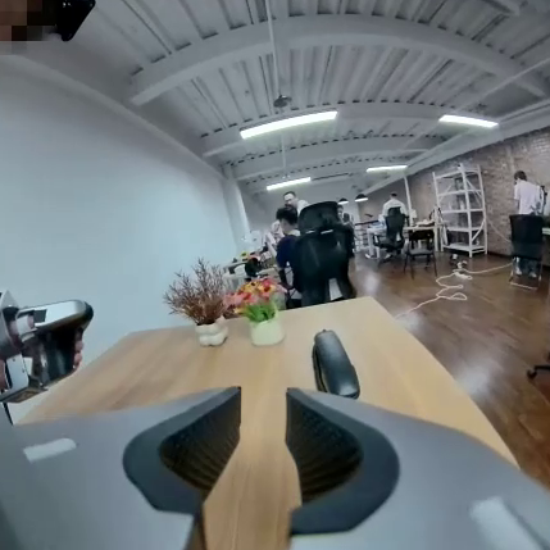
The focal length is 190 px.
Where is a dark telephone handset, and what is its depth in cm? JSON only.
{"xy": [336, 377], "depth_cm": 31.4}
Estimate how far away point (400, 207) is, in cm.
306.2
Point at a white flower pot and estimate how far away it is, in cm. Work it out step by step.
Pixel: (268, 332)
Edges: (250, 336), (282, 328)
Apparent span = sqrt((282 - 250)^2 + (336 - 328)^2) = 33 px
True span: about 9.7 cm
Depth = focal length * true span / apparent span = 190 * 9.7 / 33 = 55.8 cm
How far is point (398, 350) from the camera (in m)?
0.393
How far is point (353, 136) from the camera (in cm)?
334.0
